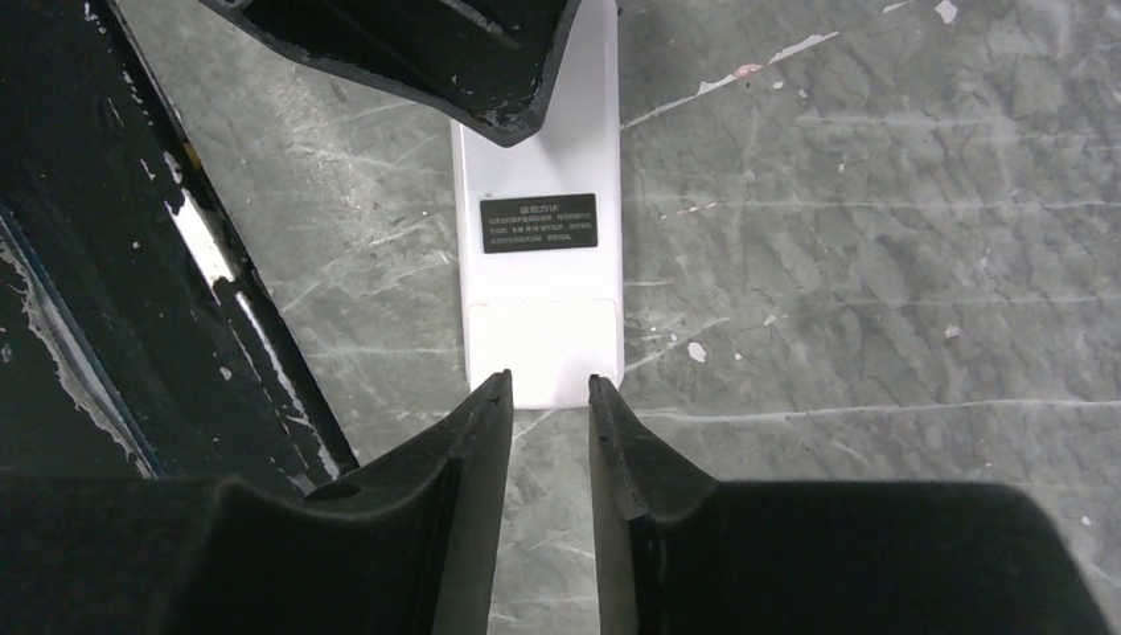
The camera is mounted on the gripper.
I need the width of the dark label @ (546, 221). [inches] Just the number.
0.7
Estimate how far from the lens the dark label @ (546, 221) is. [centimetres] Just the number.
18.4
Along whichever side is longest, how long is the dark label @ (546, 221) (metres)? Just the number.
0.036
